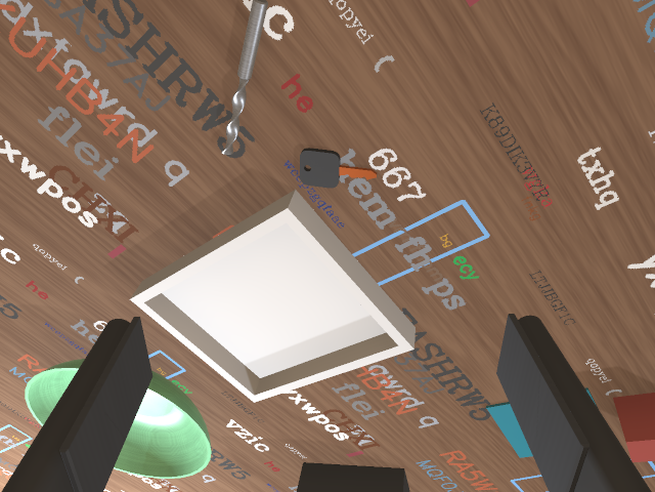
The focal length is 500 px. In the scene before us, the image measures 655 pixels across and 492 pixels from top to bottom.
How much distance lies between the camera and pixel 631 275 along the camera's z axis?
0.950ft

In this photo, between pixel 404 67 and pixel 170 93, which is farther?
pixel 170 93

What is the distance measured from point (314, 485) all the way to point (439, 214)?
31.6cm

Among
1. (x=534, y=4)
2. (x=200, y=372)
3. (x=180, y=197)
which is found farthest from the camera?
(x=200, y=372)

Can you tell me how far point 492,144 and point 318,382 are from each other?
9.51 inches

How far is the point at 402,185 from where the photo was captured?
0.916ft

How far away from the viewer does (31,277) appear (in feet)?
1.279

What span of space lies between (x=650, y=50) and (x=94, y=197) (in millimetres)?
314

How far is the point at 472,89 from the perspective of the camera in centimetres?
24.0

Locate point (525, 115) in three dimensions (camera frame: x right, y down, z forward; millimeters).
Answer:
(96, -63, 243)

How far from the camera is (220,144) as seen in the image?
28.4cm

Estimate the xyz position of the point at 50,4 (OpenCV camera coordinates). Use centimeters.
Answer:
(-13.8, -12.0, 25.1)

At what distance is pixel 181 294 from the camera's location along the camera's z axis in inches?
14.42

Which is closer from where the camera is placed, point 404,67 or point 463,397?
point 404,67

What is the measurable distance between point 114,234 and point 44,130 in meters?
0.078

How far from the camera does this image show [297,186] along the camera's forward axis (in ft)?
0.959

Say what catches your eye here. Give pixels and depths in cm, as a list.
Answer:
- tray (276,303): 35.4 cm
- block (638,424): 33.5 cm
- bowl (153,428): 49.3 cm
- key (328,168): 27.8 cm

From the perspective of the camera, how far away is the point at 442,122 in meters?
0.253
